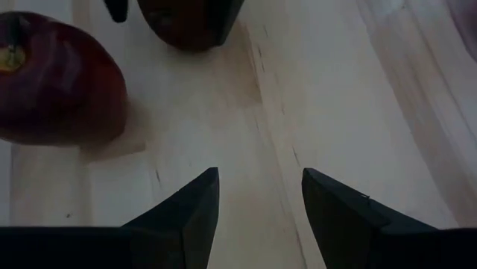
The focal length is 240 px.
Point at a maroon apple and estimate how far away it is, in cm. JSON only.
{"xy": [63, 96], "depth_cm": 11.5}
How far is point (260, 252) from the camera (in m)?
0.163
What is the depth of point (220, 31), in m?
0.165
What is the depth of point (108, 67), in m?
0.136
